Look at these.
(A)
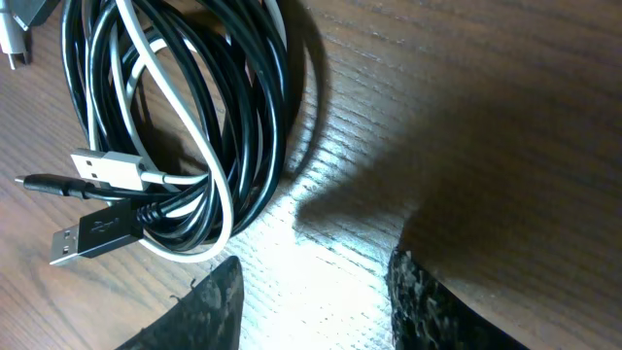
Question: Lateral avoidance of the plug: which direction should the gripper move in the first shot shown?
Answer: right

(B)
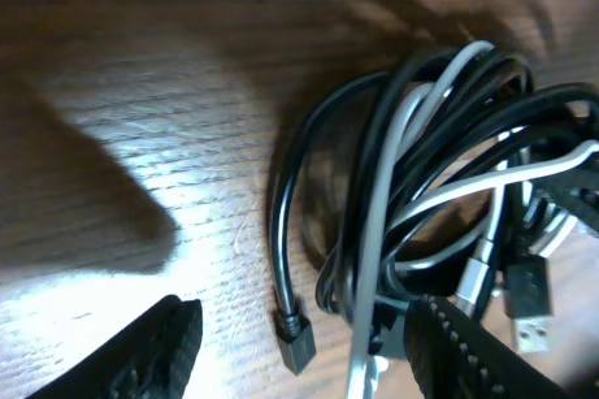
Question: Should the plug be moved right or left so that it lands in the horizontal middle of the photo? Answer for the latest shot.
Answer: left

